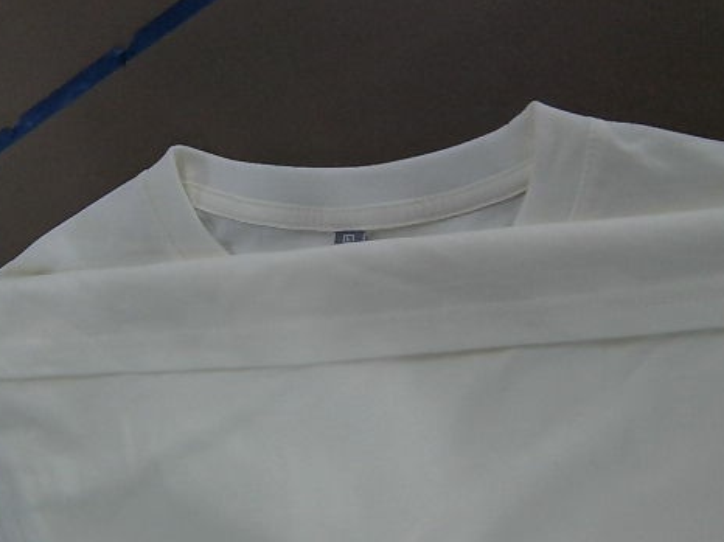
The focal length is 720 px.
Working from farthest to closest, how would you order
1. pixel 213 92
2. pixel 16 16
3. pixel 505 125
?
pixel 16 16 → pixel 213 92 → pixel 505 125

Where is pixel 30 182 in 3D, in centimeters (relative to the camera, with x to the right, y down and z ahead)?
(-16.9, -4.5, 35.8)

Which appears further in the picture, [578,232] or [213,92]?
[213,92]

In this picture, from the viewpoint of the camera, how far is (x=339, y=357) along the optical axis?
313 mm

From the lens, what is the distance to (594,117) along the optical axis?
29.2cm

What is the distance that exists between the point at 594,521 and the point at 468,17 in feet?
0.695

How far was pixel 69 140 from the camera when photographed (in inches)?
13.79

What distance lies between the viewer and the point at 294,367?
321 mm

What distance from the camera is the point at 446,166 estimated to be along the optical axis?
300 millimetres

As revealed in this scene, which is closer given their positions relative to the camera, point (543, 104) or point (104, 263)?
point (543, 104)

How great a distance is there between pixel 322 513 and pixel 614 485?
0.402 feet

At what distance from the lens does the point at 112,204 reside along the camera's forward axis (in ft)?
1.113

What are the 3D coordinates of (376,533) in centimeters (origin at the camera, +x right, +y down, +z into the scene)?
(0.6, 11.4, 31.2)

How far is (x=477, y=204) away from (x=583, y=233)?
0.045m

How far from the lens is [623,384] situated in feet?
0.947

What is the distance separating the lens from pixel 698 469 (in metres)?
0.282

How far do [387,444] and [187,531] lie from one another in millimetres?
107

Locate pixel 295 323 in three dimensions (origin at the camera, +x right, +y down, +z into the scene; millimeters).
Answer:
(-29, 23, 312)

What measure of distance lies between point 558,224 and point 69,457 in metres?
0.257

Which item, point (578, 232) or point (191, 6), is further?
point (191, 6)

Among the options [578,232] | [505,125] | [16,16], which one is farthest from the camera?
[16,16]

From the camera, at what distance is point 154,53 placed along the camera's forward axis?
33.5 centimetres

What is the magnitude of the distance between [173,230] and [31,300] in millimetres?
79
